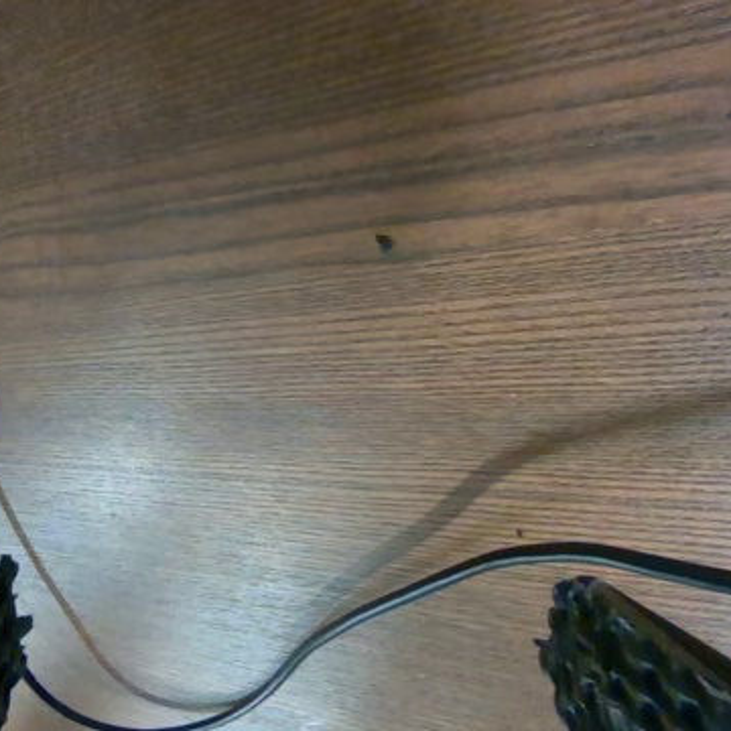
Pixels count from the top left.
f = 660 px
Projected onto the approach axis, the distance from the fingertips to the charger at (701, 569) comes to 54 millimetres.
To reach the charger at (701, 569), the hand has to go right.
